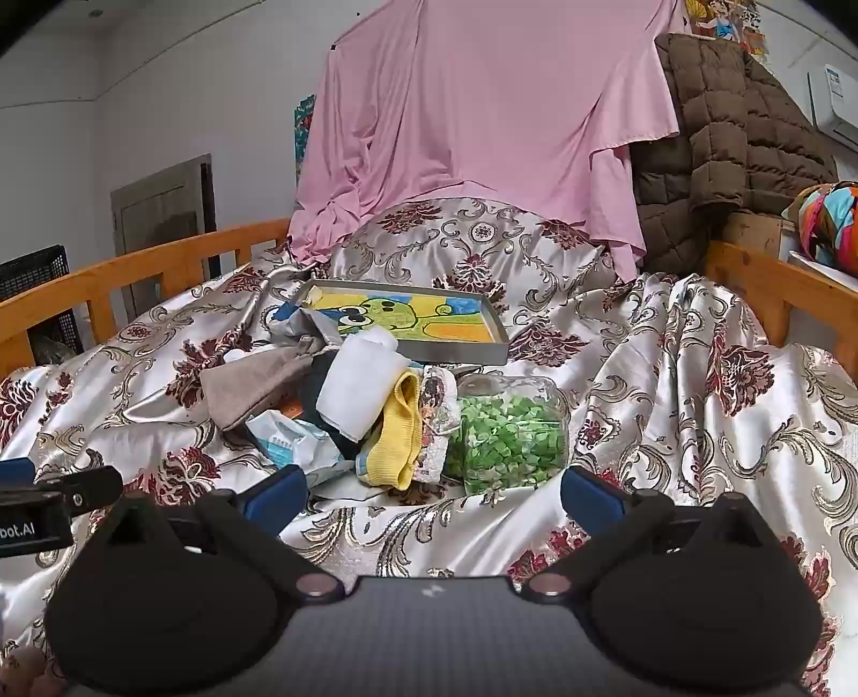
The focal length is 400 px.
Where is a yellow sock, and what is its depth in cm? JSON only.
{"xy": [391, 458], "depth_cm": 31.7}
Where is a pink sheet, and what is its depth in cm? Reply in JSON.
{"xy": [516, 102], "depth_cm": 98.5}
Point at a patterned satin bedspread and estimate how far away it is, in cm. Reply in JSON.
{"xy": [680, 400], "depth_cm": 33.9}
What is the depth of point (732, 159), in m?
0.498
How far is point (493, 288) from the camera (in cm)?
75.3
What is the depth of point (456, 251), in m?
0.789
